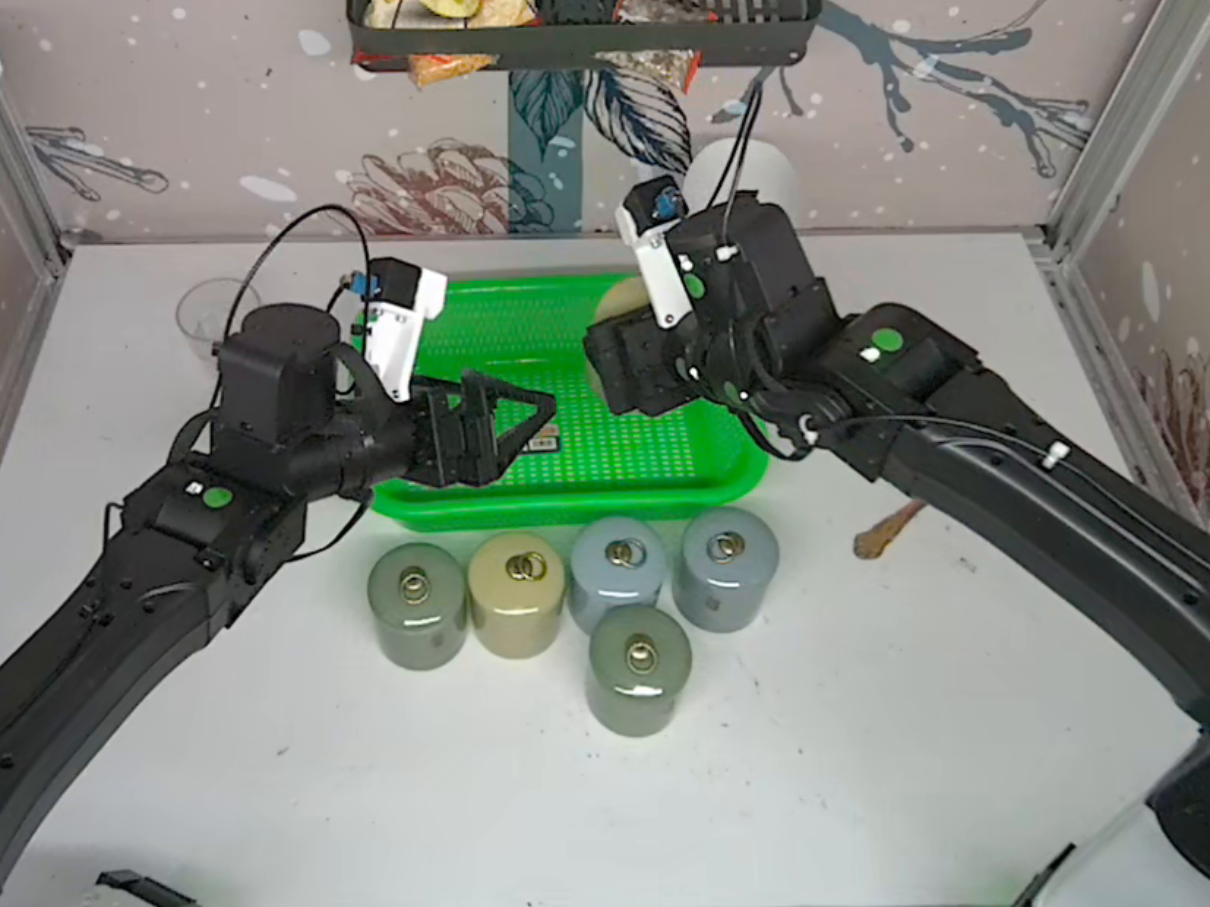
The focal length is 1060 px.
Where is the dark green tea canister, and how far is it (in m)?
(417, 591), 0.848 m
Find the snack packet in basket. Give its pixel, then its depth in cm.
(634, 6), 92.5 cm
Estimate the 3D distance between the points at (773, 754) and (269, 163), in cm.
79.3
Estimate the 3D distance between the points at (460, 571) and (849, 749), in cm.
34.5
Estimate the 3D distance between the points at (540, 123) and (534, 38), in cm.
26.7
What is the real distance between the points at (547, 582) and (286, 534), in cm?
32.0
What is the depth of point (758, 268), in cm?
56.4
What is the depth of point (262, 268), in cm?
58.4
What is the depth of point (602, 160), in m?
1.21
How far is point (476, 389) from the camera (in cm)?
66.7
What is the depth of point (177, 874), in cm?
80.2
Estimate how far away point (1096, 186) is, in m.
1.20
